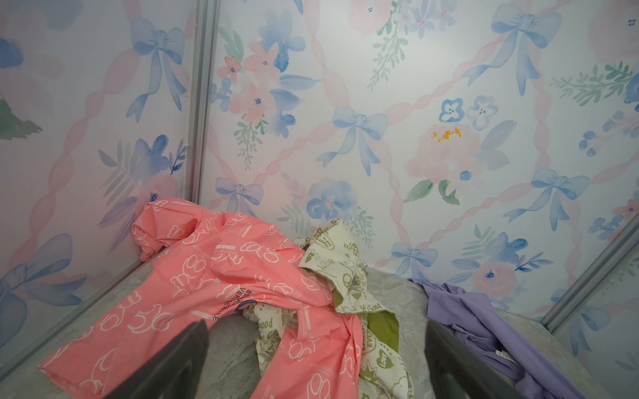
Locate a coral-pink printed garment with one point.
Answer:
(207, 283)

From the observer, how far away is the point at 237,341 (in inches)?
14.95

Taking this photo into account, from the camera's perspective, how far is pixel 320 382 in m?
0.314

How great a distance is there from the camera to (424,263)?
70.8cm

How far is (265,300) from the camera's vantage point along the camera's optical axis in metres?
0.323

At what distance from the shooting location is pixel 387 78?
544 mm

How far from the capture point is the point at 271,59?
0.543 m

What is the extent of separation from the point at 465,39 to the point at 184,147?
72.0 cm

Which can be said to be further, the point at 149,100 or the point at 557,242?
the point at 557,242

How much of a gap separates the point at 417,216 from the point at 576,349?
1.989 feet

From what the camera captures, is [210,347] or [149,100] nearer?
[210,347]

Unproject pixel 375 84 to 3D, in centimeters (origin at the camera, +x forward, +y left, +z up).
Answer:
(55.1, -15.1, 27.6)

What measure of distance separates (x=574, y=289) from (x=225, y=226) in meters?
1.039

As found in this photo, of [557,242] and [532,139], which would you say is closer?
[532,139]

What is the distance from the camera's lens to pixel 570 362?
0.589m

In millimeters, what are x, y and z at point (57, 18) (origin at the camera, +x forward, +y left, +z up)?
(259, 298, 203)

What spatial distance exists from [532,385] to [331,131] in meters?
0.674

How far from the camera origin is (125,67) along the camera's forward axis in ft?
1.185
